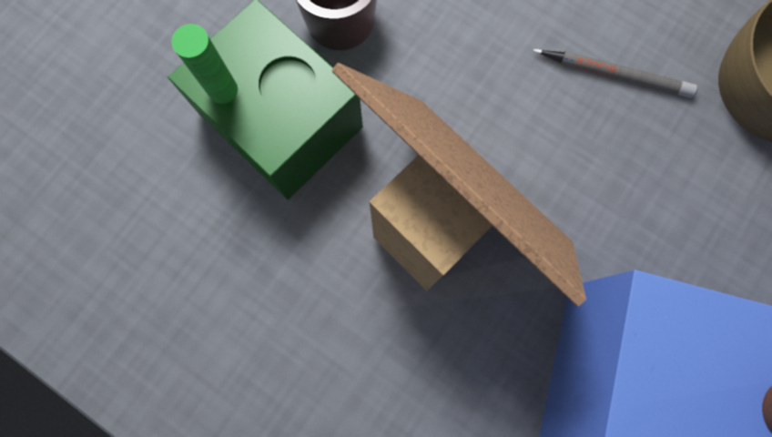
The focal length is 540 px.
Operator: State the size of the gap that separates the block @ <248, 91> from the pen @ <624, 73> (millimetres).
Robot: 109
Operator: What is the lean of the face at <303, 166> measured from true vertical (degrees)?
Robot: 0
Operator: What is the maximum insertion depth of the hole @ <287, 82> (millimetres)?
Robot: 4
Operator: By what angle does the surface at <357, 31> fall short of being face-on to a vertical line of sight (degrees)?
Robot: 85
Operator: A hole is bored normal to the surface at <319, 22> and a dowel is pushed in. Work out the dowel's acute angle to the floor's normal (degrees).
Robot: 86
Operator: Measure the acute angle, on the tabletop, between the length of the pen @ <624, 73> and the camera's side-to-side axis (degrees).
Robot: 16
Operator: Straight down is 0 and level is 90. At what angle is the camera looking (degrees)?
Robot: 12
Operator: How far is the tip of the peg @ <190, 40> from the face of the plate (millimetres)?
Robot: 45
